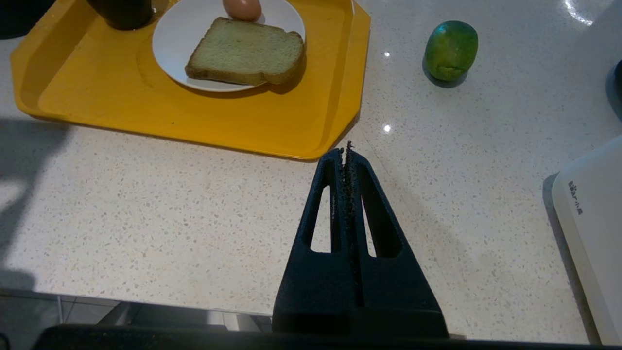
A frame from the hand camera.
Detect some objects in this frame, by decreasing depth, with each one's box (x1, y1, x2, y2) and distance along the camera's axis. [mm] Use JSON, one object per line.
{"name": "white plate", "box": [152, 0, 306, 92], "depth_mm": 403}
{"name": "yellow tray", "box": [11, 0, 370, 159], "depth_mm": 401}
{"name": "bread slice", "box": [185, 17, 304, 86], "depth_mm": 382}
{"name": "green mango", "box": [424, 21, 478, 81], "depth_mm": 373}
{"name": "white appliance", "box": [552, 136, 622, 345], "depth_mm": 283}

